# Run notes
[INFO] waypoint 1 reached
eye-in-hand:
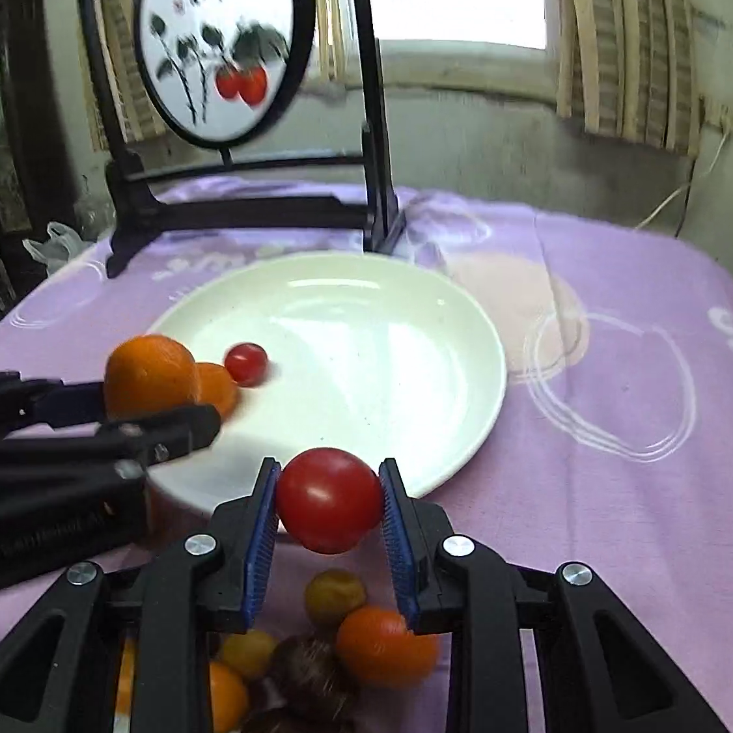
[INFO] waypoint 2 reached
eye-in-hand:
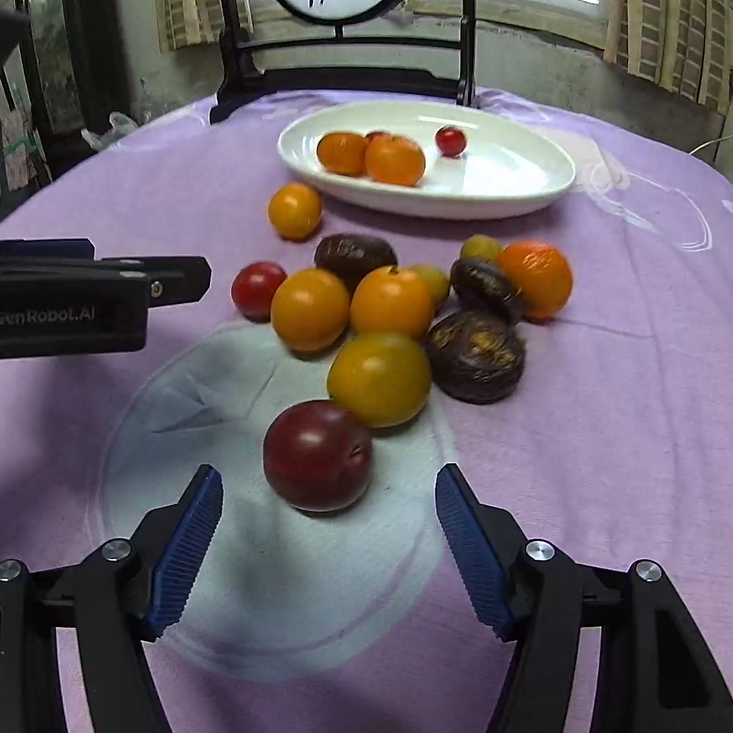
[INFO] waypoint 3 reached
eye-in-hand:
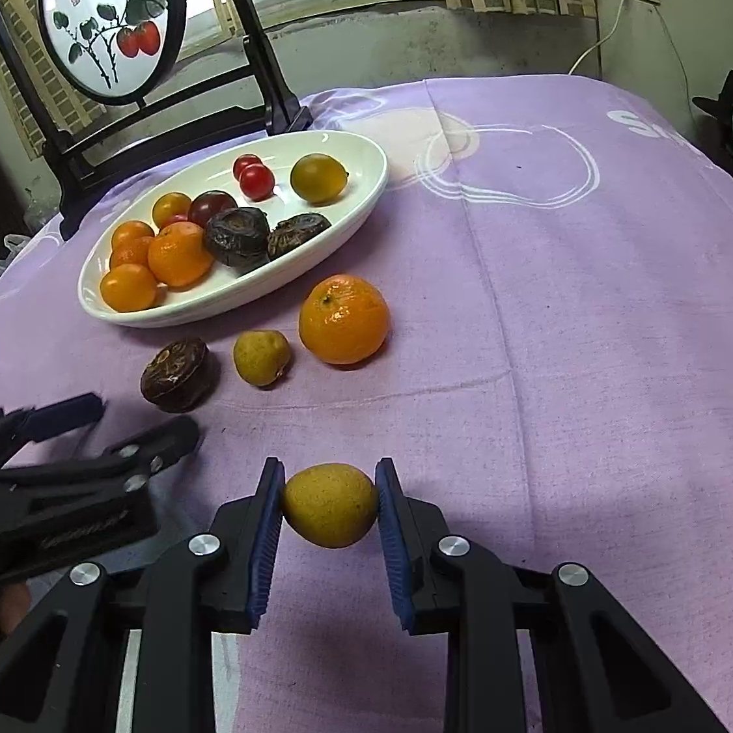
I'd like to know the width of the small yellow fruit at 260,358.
Best guess: 0.028 m.
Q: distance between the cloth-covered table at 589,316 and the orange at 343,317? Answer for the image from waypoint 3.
About 0.121 m apart.
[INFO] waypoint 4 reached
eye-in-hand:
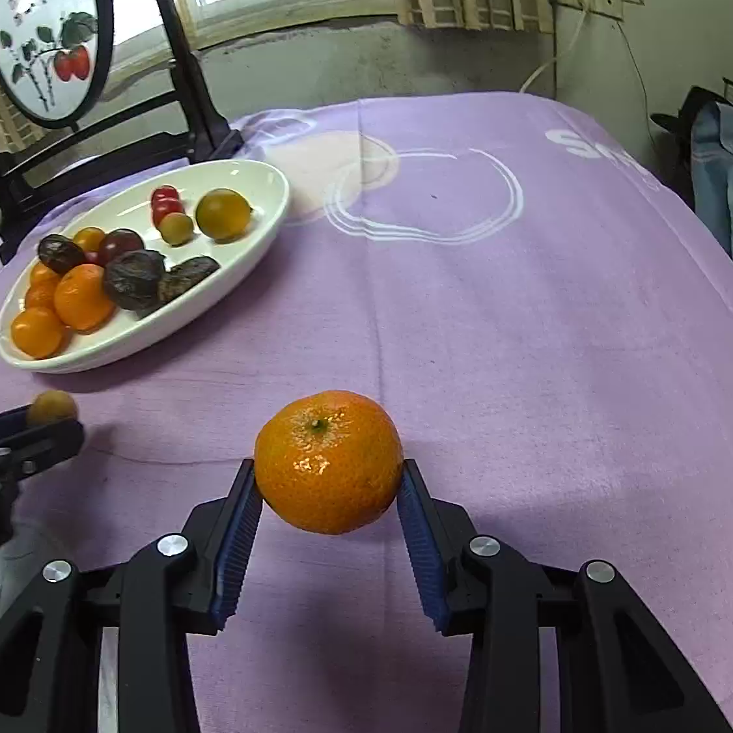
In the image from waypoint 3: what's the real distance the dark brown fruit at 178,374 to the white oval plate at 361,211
Just about 0.131 m.
